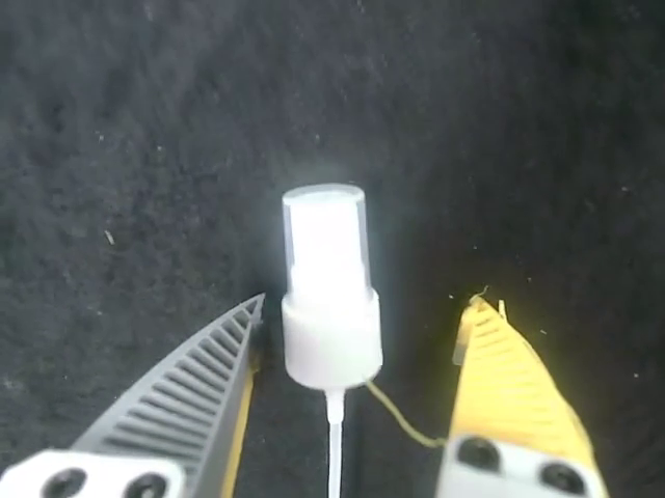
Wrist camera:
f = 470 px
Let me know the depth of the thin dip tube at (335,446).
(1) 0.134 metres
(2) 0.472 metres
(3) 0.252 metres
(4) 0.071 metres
1
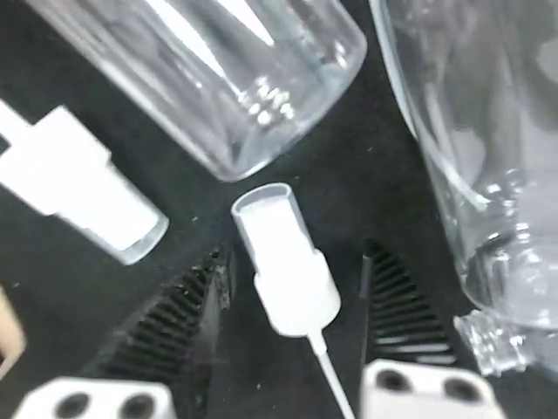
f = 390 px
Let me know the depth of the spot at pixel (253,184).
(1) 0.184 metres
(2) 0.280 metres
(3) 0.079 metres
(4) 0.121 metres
4
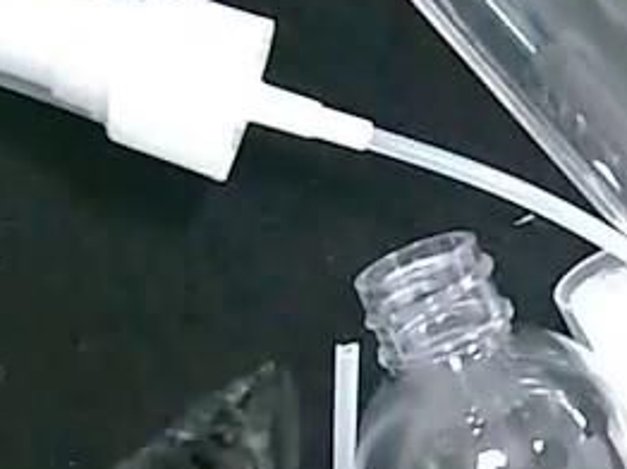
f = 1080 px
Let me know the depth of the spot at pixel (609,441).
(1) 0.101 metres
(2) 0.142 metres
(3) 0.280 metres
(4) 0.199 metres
2
